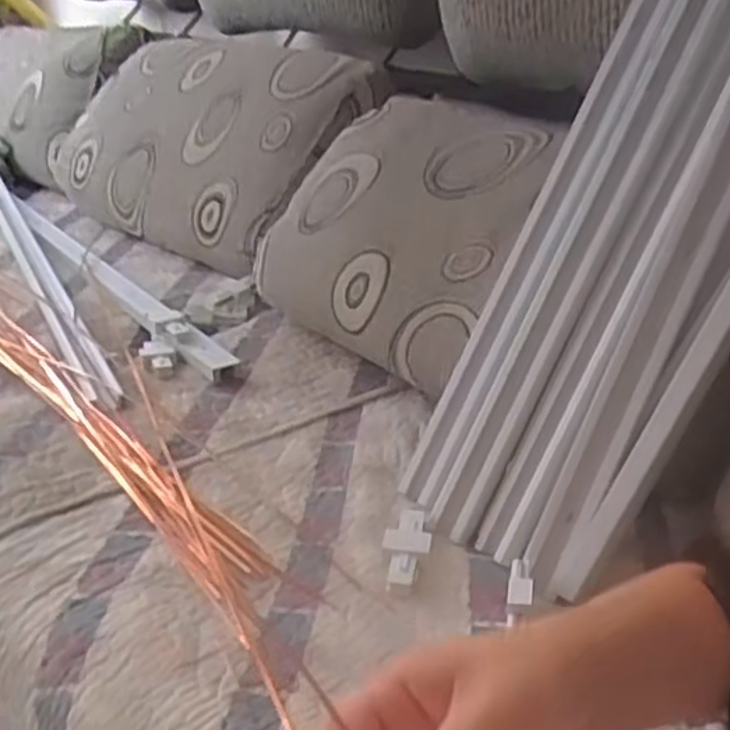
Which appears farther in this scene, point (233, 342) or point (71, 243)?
point (71, 243)

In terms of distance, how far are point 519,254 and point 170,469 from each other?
33.1 centimetres

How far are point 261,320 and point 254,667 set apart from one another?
0.523 m

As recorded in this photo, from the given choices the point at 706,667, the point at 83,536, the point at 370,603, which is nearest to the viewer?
the point at 706,667

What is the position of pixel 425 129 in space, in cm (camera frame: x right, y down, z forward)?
(6.7, -25.2, 94.8)

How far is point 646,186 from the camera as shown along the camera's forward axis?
61.1 centimetres

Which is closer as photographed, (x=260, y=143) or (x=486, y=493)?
(x=486, y=493)

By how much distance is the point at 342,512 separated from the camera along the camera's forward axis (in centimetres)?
64.2

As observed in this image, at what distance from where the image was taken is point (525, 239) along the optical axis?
0.679m

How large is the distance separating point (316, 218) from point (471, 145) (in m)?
0.175

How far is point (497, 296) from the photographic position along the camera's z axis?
67.2cm

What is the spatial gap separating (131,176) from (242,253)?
0.242 meters

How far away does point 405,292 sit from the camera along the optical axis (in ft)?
2.503

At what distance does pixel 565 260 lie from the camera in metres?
0.632

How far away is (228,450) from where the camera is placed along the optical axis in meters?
0.722

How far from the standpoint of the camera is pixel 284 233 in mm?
887

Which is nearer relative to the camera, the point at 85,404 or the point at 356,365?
the point at 85,404

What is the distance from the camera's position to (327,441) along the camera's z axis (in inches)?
29.17

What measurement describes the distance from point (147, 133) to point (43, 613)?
0.768 m

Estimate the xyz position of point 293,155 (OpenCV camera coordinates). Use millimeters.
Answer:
(-82, -242, 1032)

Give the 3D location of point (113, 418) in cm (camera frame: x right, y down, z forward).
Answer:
(-22.3, 5.0, 75.7)

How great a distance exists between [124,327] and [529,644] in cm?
76.0

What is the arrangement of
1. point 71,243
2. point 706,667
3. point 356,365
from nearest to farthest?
point 706,667 → point 356,365 → point 71,243
